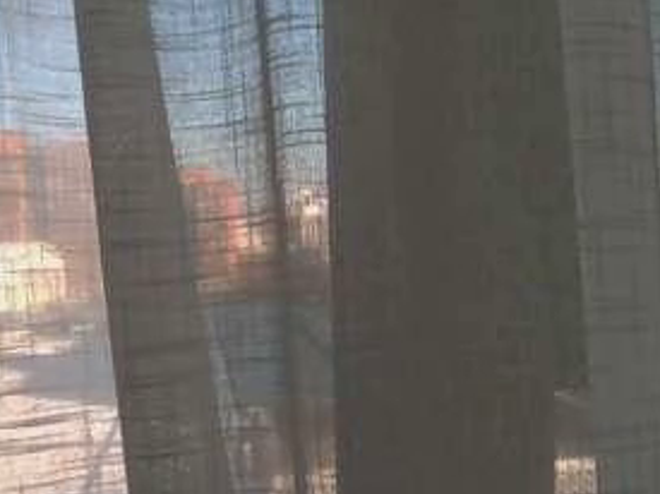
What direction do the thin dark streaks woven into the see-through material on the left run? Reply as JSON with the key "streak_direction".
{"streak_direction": "roughly horizontal"}

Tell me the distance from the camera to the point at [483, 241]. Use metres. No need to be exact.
1.5

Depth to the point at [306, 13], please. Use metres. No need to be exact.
1.5

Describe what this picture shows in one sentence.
A sheer, greyish curtain hangs in folds across the view, with a blurry, sunlit outdoor scene of reddish and pale shapes under a blue sky showing through it.

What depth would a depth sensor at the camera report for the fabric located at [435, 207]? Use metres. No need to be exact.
1.5

